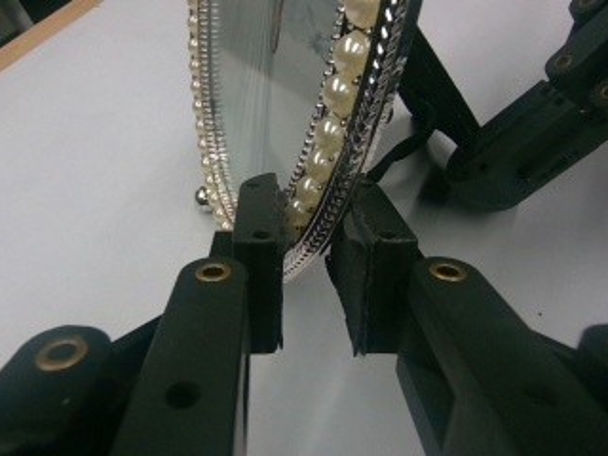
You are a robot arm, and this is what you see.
* **the surface at x=548, y=192 behind the surface at x=261, y=361 (depth) (inches):** 1
* **measured depth of the surface at x=151, y=303 (inches):** 7
* **depth of the surface at x=515, y=69 (inches):** 9
* **closest to lens, the surface at x=394, y=398 or the surface at x=88, y=170:** surface at x=394, y=398
* **the surface at x=156, y=86 camera range (inches):** 11
* **Euclidean the surface at x=515, y=69–the surface at x=394, y=398 (inches):** 7
